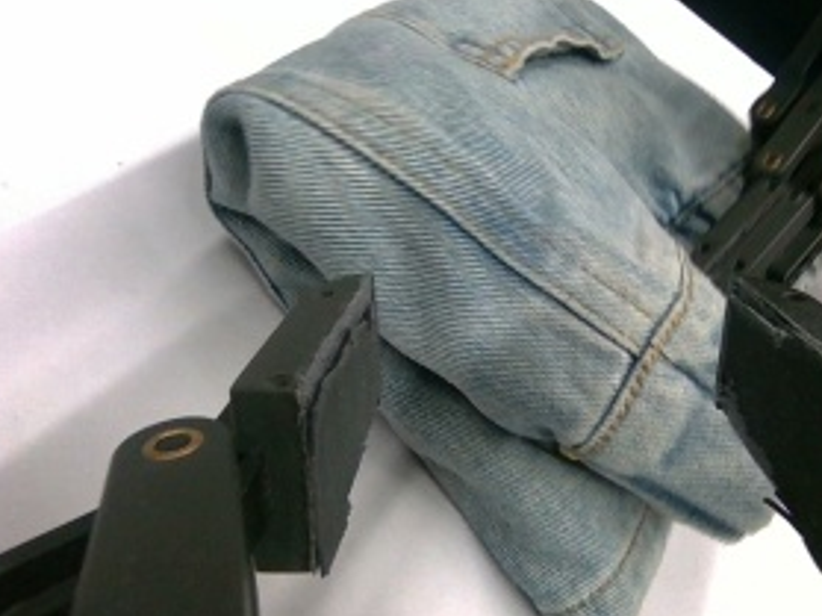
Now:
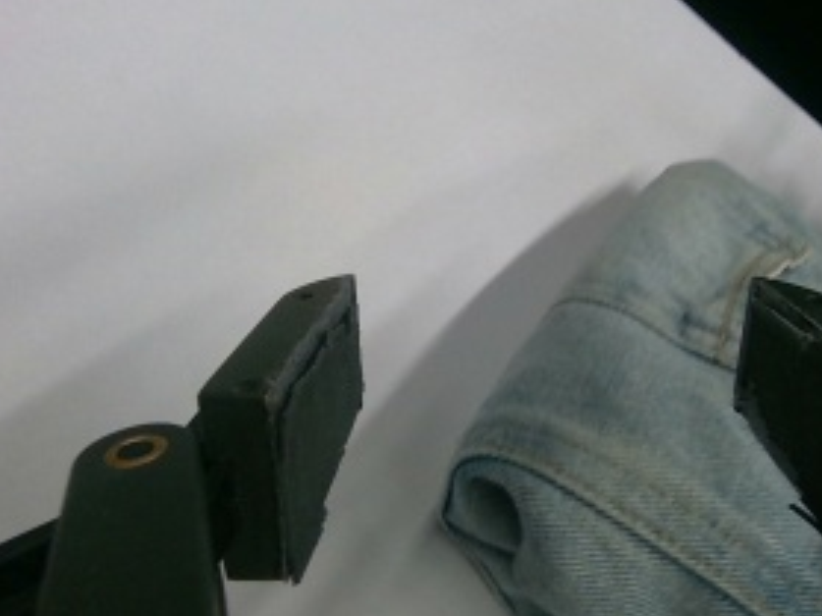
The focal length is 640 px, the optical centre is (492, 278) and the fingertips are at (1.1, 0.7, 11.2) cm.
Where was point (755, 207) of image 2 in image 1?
[580, 11]
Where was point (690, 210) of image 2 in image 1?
out of view
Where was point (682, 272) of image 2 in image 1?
[478, 23]
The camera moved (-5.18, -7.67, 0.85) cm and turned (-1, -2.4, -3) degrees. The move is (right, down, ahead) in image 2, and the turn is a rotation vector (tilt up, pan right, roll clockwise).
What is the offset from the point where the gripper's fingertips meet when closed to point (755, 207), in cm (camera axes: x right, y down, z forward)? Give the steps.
Same point in image 1: (580, 11)
Lens distortion: small
With the camera's turn undone = (580, 11) rotated by (1, 2.4, 3) degrees = (623, 2)
Disparity in y = 2 - 207 = -205 px
Pixels from centre = 2 - 278 = -276 px
Depth = (focal length * move down - pixels from centre * move ahead) / disparity = (640 * (-7.67) - (-276) * 0.85) / (-205) = (-4908.8 - (-234.6)) / (-205) = -4674.2 / (-205) = 22.8 cm
Right of the camera = (x - centre x) * depth / focal length = (755 - 492) * 22.8 / 640 = 9.4 cm
Down from the camera = (y - centre y) * depth / focal length = (207 - 278) * 22.8 / 640 = -2.5 cm
Offset = (right, down, depth) - fingertips = (9.4, -2.5, 22.8) - (1.1, 0.7, 11.2) = (8.3, -3.2, 11.6) cm
Between the fingers? no
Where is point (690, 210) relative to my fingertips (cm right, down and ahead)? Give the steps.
Same point in image 1: out of view, so can't triangulate
Depth by eye ~ 21.0 cm
Right of the camera = (x - centre x) * depth / focal length = (690 - 492) * 21.0 / 640 = 6.5 cm
Down from the camera = (y - centre y) * depth / focal length = (210 - 278) * 21.0 / 640 = -2.2 cm
Offset = (right, down, depth) - fingertips = (6.5, -2.2, 21.0) - (1.1, 0.7, 11.2) = (5.4, -2.9, 9.8) cm
Between the fingers? no
